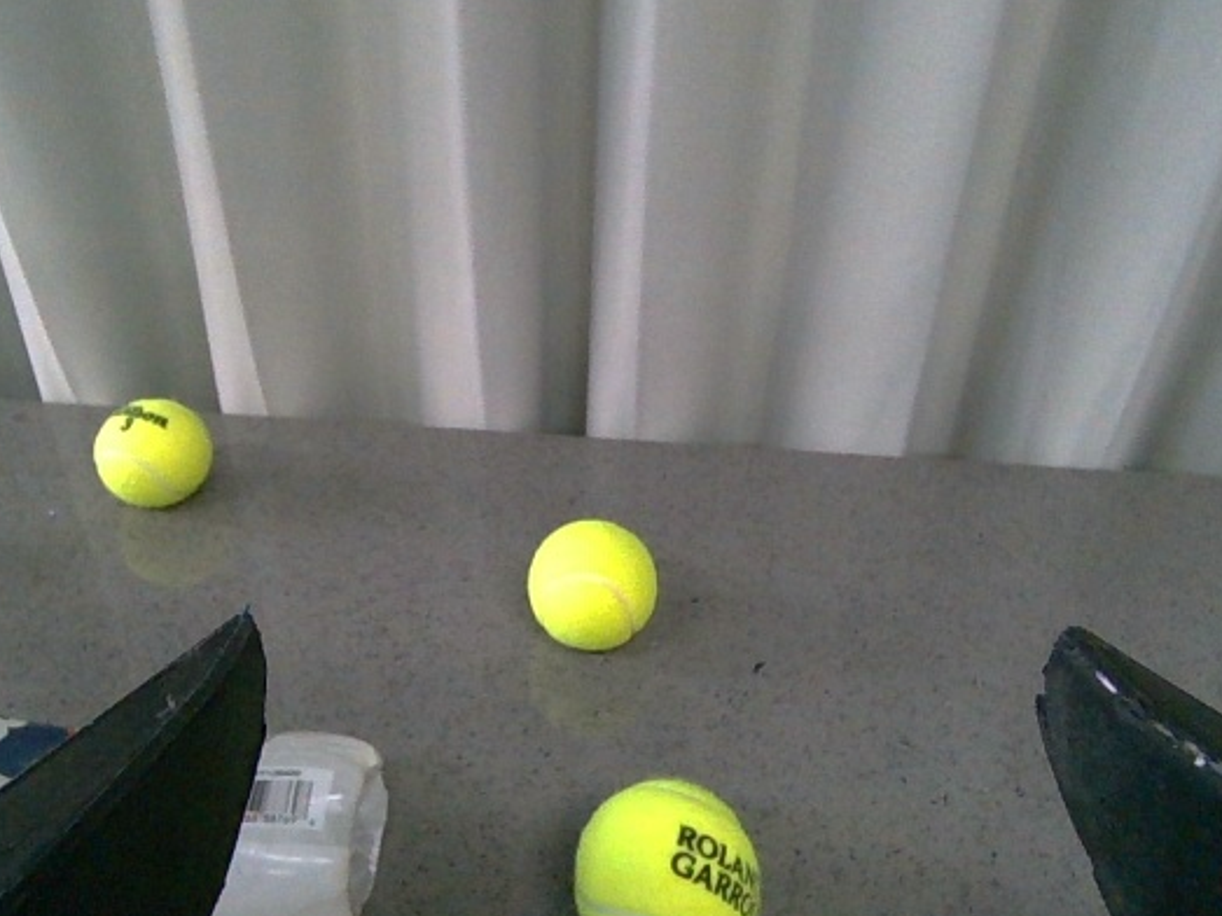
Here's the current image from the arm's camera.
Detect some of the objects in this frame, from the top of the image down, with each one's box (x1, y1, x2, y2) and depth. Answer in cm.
yellow tennis ball: [93, 400, 213, 507]; 56.2 cm
yellow tennis ball: [528, 519, 657, 652]; 46.2 cm

